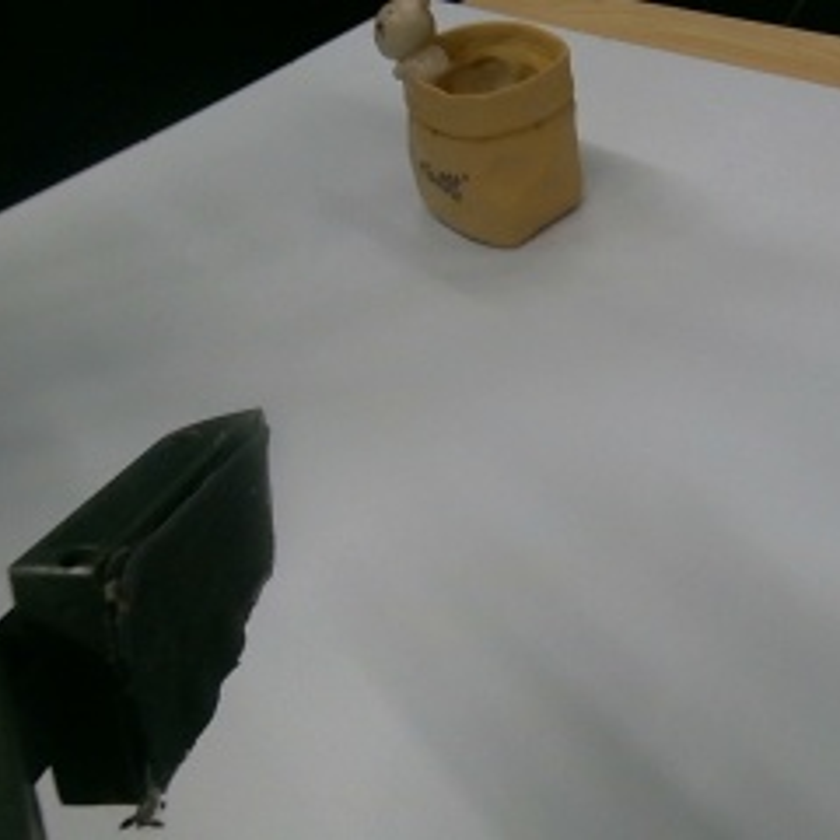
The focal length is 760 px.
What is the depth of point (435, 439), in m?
0.29
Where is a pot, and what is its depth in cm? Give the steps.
Position in the image: (502, 131)
Opposite edges: (412, 142), (576, 127)
Span in the image = √((576 − 412)² + (142 − 127)²) = 165 px
Actual span ≈ 7.3 cm
Depth = focal length × actual span ÷ span in the image = 760 × 7.3 ÷ 165 = 33.6 cm
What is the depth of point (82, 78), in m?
0.81
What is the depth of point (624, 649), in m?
0.22
